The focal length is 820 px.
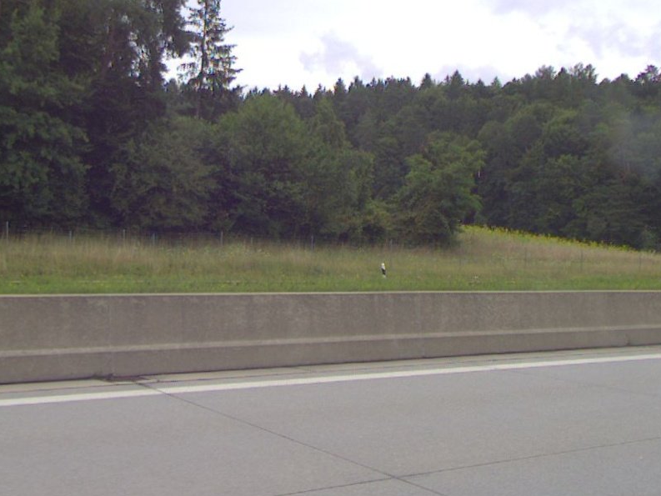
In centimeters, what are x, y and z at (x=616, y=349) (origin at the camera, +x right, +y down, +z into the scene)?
(441, 153, 1361)

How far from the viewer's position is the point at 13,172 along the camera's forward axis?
126 ft

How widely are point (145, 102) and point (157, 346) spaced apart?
133ft

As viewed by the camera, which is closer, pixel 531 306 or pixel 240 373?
pixel 240 373

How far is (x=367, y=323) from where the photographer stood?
40.1 ft

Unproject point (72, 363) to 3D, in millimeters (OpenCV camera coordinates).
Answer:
(-3040, 1311, 9364)

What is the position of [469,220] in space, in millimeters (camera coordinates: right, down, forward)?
(11763, -2315, 73496)

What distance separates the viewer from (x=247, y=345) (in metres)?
10.8

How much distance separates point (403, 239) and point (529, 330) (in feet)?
142

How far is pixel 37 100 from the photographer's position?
130ft

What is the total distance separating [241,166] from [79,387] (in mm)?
39948

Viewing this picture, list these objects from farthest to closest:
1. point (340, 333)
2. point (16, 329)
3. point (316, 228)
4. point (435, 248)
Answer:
point (435, 248) → point (316, 228) → point (340, 333) → point (16, 329)

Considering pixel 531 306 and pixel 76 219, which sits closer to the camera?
pixel 531 306

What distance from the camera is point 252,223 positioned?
5059 centimetres

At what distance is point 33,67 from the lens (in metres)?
40.5

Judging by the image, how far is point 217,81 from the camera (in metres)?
74.3

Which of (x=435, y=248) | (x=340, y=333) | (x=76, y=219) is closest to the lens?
(x=340, y=333)

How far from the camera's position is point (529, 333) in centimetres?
1426

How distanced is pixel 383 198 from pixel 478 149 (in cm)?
719

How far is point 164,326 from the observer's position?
10.2 m

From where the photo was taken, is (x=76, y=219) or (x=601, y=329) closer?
(x=601, y=329)

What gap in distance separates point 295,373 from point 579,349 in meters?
5.50

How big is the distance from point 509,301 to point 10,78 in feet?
104
